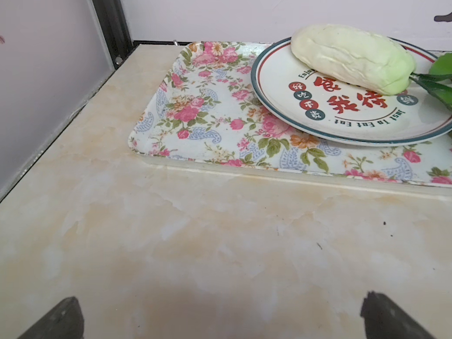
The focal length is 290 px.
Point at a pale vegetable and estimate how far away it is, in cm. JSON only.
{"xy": [349, 57], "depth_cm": 28.8}
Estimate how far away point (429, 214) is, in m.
0.206
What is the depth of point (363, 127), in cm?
26.3
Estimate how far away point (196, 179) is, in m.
0.242
